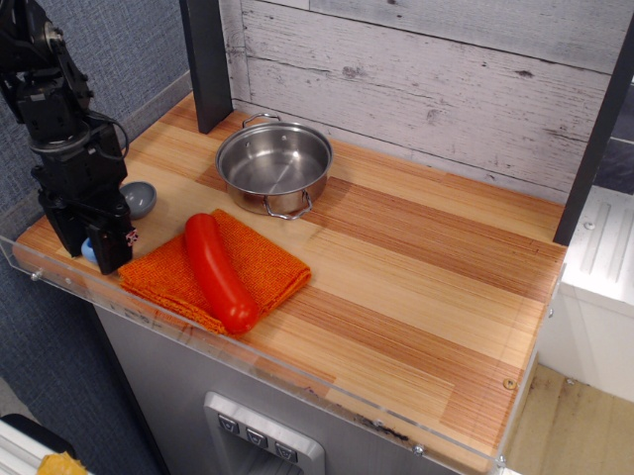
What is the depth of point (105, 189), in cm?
43.3
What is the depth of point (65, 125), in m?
0.393
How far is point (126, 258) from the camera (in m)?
0.463
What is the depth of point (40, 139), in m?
0.396
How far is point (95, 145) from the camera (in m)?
0.419
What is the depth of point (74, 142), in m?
0.397
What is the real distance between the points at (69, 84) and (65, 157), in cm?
5.0
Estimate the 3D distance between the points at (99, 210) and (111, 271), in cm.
5.6
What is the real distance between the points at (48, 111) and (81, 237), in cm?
12.4
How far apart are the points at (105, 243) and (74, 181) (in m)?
0.048
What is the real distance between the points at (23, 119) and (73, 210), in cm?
7.7
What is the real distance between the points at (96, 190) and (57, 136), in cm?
5.0
